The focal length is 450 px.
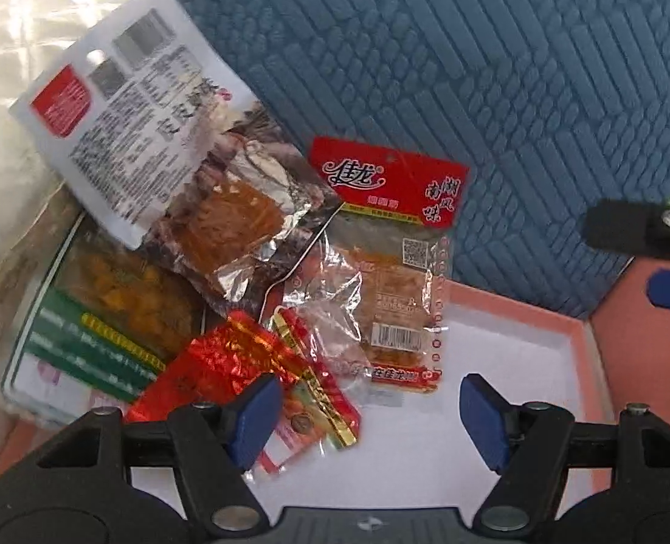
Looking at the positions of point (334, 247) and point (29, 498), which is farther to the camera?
point (334, 247)

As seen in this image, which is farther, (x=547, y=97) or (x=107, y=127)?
(x=547, y=97)

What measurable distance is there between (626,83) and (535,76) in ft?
0.20

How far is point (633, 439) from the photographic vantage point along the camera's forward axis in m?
0.07

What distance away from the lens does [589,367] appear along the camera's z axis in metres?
0.27

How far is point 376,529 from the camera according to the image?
5.7 cm

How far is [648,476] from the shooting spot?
5.8cm

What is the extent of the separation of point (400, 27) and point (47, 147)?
189 mm

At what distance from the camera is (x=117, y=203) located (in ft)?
0.67

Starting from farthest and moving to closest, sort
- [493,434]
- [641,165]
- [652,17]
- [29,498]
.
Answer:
[641,165], [652,17], [493,434], [29,498]

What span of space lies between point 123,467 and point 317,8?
0.23m

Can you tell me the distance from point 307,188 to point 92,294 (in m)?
0.14

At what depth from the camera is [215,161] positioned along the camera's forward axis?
243 millimetres

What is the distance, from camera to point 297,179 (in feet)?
0.88

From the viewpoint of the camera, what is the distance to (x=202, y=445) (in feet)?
0.27

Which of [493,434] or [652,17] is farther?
[652,17]

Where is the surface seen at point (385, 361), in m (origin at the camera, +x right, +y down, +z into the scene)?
(0.028, 0.050, 0.250)

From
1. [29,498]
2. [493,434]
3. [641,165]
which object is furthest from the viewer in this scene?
[641,165]

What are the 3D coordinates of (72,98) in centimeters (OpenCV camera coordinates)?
(-12.6, -8.2, 17.8)

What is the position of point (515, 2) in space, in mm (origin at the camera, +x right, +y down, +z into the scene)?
(94, -147, 200)

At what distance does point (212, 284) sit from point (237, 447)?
0.14 m

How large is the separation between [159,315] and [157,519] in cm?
16.3

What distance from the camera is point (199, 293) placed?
23.2 centimetres
